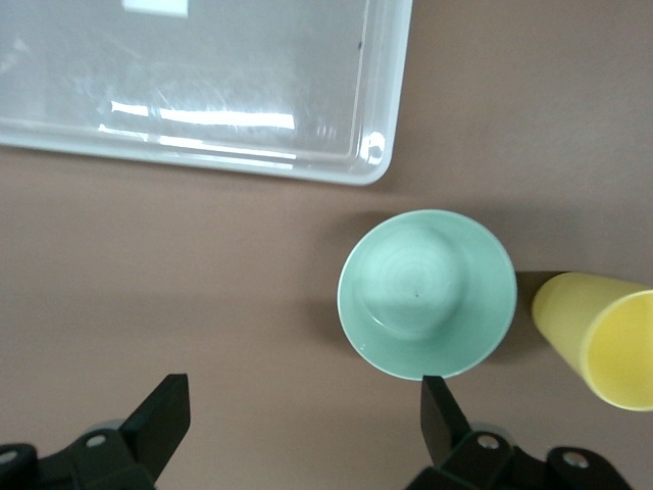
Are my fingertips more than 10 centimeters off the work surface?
yes
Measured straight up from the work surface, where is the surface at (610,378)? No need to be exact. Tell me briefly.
The surface at (610,378) is 6 centimeters above the work surface.
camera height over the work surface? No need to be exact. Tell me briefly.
The lens's height over the work surface is 30 centimeters.
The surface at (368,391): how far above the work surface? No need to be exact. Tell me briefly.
Measured up from the work surface, the surface at (368,391) is at 0 centimeters.
